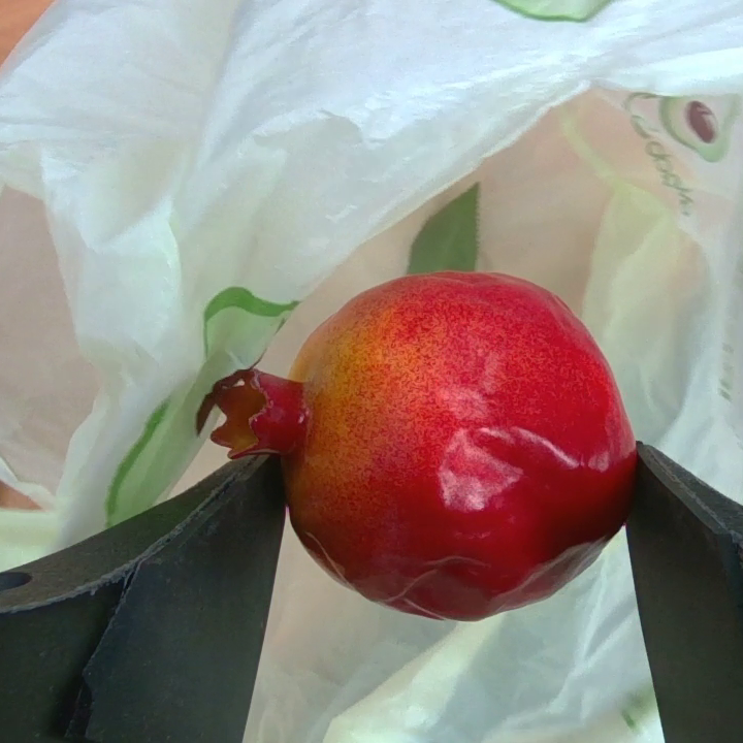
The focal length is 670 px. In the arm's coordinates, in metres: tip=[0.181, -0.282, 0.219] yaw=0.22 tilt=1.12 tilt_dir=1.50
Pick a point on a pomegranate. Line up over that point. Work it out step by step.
Pomegranate: at (459, 441)
Going straight down, the gripper lands at: (457, 463)
Offset right in the picture: about -0.022 m
Offset up in the picture: about 0.002 m
Picture right, in the arm's axes = (cos(yaw), sin(yaw)) = (cos(0.22), sin(0.22)) = (0.976, 0.218)
Picture up, in the arm's axes = (-sin(yaw), cos(yaw)) = (-0.218, 0.976)
Move = offset right * picture right + offset up * picture up = -0.022 * (0.976, 0.218) + 0.002 * (-0.218, 0.976) = (-0.022, -0.003) m
Goal = tip + move = (0.181, -0.282) + (-0.022, -0.003) = (0.159, -0.285) m
Distance to move = sqrt((-0.022)^2 + (-0.003)^2) = 0.022 m
Lined up to begin with (within 0.02 m)? 0.022 >= 0.02, so no
